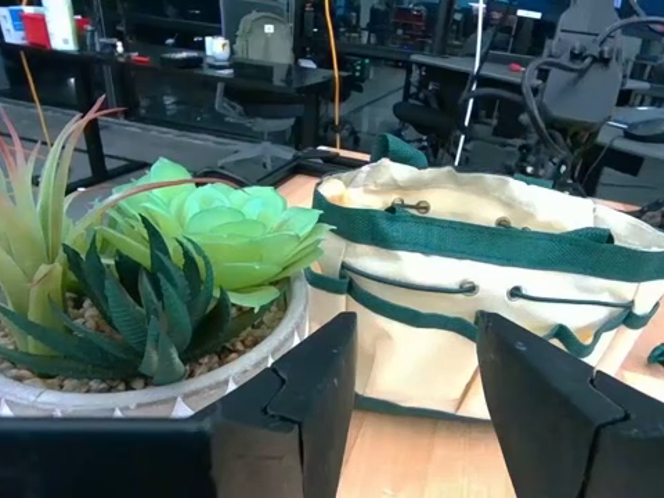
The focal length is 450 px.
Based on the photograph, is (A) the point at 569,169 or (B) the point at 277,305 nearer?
(B) the point at 277,305

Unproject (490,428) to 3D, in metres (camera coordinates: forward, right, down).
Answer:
(0.297, 0.109, 0.123)

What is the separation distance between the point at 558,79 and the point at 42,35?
100.74 inches

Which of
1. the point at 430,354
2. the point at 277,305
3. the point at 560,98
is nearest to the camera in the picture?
the point at 277,305

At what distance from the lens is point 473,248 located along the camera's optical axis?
21.4 centimetres

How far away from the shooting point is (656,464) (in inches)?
1.67

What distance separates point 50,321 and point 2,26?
9.111 feet

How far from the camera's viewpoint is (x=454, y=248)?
21.7 cm

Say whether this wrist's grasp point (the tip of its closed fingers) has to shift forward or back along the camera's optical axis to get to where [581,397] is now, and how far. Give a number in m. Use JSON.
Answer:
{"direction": "back", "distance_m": 0.047}

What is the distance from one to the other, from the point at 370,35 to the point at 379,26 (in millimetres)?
82

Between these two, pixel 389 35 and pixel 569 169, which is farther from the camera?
pixel 389 35

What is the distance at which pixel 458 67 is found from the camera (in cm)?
116.9

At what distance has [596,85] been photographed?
0.36 metres

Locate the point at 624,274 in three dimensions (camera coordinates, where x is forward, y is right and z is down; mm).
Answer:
(205, 143, 13)

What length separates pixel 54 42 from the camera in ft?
7.29

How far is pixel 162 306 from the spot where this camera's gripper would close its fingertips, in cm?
8.7

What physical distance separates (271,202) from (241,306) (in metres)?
0.06

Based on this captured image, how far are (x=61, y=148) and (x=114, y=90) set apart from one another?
3504mm

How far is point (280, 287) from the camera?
0.633 feet

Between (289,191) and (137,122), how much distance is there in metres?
3.21

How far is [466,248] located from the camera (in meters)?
0.21

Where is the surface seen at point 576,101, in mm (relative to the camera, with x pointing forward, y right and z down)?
(359, 206, -124)

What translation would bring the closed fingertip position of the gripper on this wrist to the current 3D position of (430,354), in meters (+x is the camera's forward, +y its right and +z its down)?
(0.137, 0.035, 0.039)

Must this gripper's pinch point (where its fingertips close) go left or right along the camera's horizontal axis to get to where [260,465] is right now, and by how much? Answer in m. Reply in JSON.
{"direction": "left", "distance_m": 0.028}

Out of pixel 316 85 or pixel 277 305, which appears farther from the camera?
pixel 316 85

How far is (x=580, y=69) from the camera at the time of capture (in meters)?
0.36

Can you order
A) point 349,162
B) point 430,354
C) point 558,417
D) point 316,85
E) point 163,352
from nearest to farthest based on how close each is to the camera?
1. point 558,417
2. point 163,352
3. point 430,354
4. point 349,162
5. point 316,85
